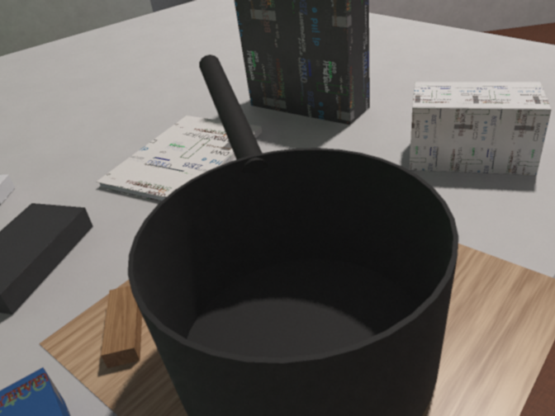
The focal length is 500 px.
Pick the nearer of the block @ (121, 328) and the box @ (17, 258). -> The block.
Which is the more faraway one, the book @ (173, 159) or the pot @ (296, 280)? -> My answer is the book.
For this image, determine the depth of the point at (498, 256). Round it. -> Estimated at 43 cm.
